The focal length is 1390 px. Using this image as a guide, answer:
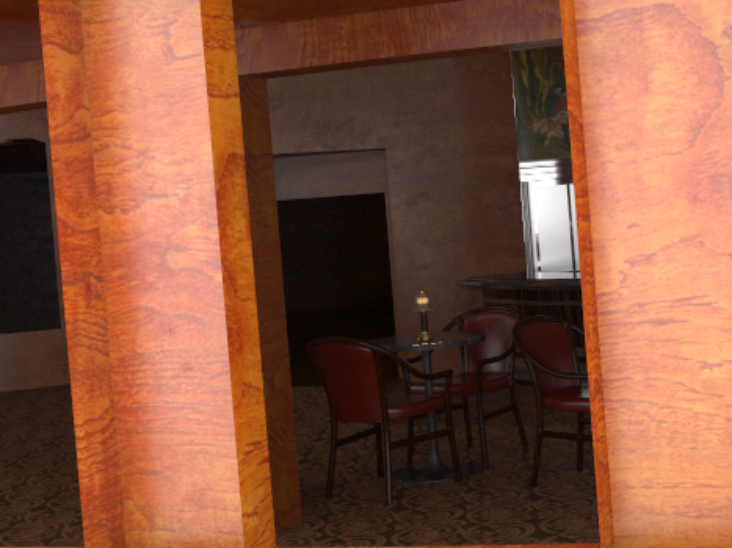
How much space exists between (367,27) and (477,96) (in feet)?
28.4

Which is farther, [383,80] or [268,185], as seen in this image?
[383,80]

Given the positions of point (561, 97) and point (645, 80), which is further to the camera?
point (561, 97)

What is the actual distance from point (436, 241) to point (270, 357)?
26.9 feet

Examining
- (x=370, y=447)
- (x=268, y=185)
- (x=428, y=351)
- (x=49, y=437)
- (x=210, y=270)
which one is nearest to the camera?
(x=210, y=270)

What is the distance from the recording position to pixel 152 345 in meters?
3.53

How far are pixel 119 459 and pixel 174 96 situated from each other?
3.01ft

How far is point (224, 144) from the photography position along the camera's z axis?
330cm

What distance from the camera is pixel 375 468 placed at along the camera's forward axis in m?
7.69

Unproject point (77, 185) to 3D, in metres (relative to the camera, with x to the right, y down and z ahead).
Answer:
(-0.70, -0.22, 3.49)

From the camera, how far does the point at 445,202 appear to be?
14.4m

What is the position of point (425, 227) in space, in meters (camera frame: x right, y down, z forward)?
(0.62, -0.48, 14.47)

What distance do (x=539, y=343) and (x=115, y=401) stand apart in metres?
3.65

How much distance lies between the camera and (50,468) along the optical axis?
874cm

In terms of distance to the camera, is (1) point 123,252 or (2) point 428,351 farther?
(2) point 428,351

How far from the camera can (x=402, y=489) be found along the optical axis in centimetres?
706

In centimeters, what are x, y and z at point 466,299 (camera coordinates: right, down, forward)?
(104, 27, 1448)

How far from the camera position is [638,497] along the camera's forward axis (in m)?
3.10

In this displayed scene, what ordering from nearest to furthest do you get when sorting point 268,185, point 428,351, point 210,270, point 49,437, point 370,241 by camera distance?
point 210,270
point 268,185
point 428,351
point 49,437
point 370,241

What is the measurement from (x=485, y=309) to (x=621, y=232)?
4911 millimetres

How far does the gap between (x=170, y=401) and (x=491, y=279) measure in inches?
411

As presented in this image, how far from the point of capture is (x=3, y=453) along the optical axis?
9557mm

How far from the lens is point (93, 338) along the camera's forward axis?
3.52 metres
